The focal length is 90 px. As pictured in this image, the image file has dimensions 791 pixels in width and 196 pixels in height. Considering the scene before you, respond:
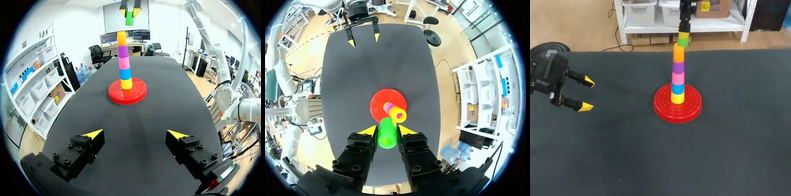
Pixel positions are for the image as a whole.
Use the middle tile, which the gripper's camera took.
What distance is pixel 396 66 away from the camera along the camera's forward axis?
1.398 feet

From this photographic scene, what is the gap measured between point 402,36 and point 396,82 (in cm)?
30.2

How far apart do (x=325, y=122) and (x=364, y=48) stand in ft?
1.561

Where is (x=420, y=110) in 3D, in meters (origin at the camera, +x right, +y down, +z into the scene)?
(0.152, 0.075, 0.423)

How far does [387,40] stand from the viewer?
0.431 metres

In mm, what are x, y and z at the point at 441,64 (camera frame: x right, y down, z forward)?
(877, -536, 1253)

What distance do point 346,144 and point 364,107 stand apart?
0.809ft

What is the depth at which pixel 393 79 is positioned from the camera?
421mm

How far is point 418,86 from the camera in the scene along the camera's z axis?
43.0 centimetres

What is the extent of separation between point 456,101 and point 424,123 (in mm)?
1318

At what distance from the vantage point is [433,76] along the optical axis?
1.446ft

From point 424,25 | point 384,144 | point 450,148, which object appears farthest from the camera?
point 424,25

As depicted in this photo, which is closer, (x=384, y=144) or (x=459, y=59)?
(x=384, y=144)

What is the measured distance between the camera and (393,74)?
0.422 metres

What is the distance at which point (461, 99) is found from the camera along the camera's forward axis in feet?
3.724

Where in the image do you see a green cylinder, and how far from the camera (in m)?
(386, 133), 0.096 m

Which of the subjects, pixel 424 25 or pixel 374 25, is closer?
pixel 374 25

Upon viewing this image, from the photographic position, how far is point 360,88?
1.323ft
